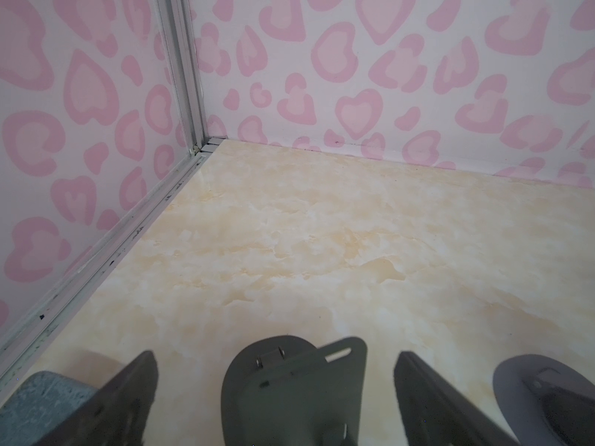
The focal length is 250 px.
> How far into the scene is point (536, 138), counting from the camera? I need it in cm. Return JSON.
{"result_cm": 40.8}
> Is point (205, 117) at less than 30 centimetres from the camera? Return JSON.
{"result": false}
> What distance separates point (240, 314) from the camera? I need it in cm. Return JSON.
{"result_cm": 21.4}
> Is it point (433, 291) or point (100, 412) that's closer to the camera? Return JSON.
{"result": "point (100, 412)"}
